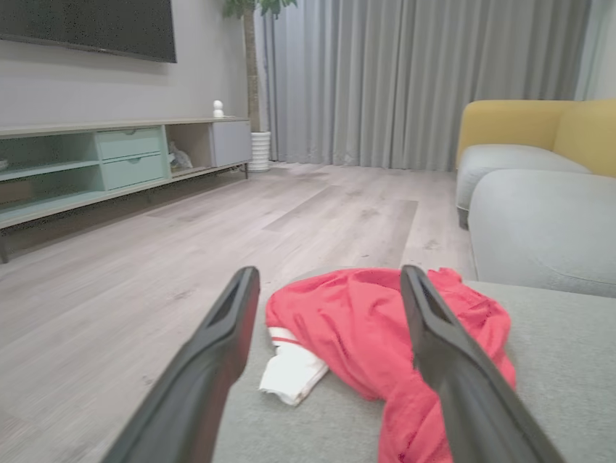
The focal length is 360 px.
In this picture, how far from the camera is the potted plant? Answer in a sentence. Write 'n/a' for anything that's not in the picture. The depth of the potted plant is 3.2 meters.
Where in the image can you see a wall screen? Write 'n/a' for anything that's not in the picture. (74, 11)
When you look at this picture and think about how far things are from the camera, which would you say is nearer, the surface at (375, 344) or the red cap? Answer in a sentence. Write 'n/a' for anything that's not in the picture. n/a
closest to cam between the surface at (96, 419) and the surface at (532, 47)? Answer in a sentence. Of the surface at (96, 419) and the surface at (532, 47), nearest the camera position is the surface at (96, 419).
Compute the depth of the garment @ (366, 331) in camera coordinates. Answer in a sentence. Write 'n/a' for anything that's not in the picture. Seen from the camera, the garment @ (366, 331) lies at a depth of 0.3 meters.
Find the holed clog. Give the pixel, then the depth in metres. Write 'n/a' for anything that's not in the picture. n/a
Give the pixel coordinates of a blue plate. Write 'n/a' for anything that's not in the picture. n/a
